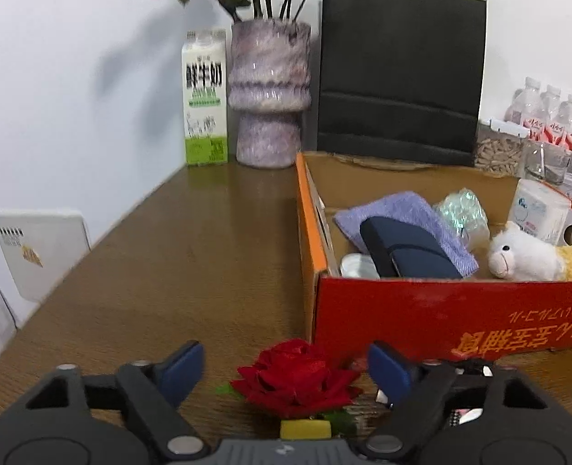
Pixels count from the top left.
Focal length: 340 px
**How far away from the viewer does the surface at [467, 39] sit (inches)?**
The surface at [467, 39] sits about 16.1 inches away.

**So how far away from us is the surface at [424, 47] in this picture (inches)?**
The camera is 17.1 inches from the surface at [424, 47].

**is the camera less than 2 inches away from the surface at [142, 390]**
no

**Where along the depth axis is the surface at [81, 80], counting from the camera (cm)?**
It's about 60.9 centimetres away.

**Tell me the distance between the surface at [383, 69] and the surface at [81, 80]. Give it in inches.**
About 24.7 inches.

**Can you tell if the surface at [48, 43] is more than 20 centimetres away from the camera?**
yes

